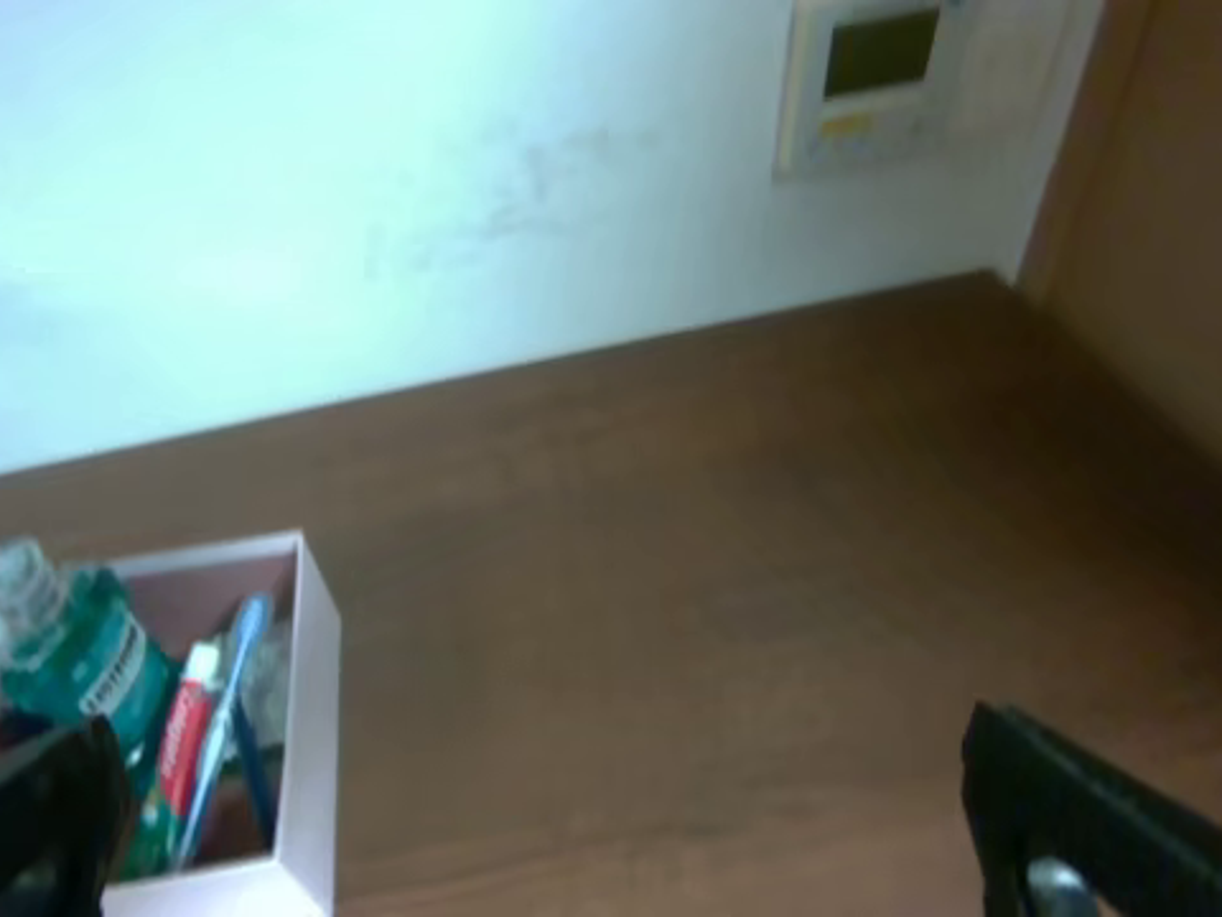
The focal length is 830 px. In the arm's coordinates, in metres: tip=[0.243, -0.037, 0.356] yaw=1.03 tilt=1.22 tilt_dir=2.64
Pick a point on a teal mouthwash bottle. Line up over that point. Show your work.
Teal mouthwash bottle: pixel (82, 671)
Going straight down, the gripper lands: below the picture
Gap right in the picture: about -0.248 m
Gap up in the picture: about 0.173 m
Picture right, in the arm's axes = (cos(yaw), sin(yaw)) = (cos(1.03), sin(1.03)) = (0.515, 0.857)
Picture up, in the arm's axes = (-sin(yaw), cos(yaw)) = (-0.857, 0.515)
Move = gap right * picture right + gap up * picture up = -0.248 * (0.515, 0.857) + 0.173 * (-0.857, 0.515) = (-0.276, -0.123) m
New position = tip + move = (0.243, -0.037) + (-0.276, -0.123) = (-0.033, -0.160) m
Length of the move = sqrt((-0.276)^2 + (-0.123)^2) = 0.302 m
Lined up before the move (within 0.02 m)? 0.302 >= 0.02, so no
